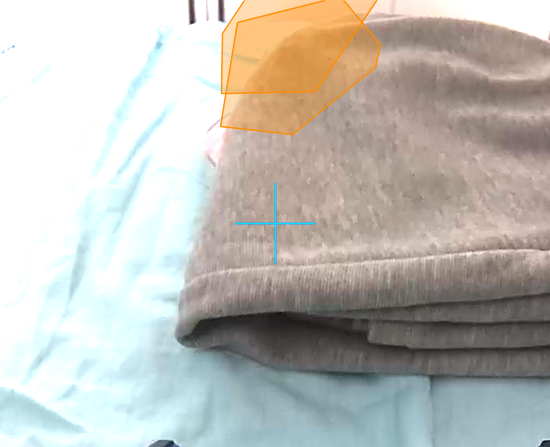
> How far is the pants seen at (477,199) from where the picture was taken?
9.9 inches
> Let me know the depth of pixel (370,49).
13.0 inches
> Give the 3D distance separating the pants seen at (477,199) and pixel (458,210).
0.5 inches
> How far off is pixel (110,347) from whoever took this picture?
9.4 inches
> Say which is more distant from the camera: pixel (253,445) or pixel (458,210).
pixel (458,210)
